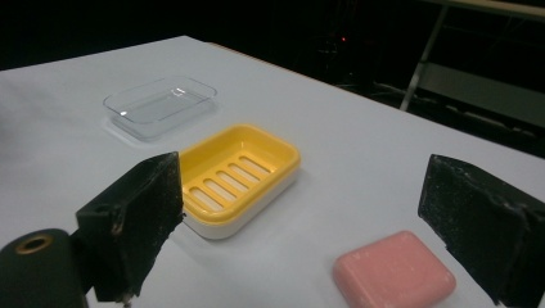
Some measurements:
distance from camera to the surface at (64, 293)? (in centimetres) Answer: approximately 4.5 cm
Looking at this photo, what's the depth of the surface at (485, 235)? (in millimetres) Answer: approximately 68 mm
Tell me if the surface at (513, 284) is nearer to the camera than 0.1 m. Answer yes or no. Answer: yes
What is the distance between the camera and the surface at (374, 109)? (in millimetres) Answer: approximately 468 mm
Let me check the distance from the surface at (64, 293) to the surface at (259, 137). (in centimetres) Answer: approximately 27.6 cm
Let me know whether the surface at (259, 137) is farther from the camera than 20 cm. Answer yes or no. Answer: yes
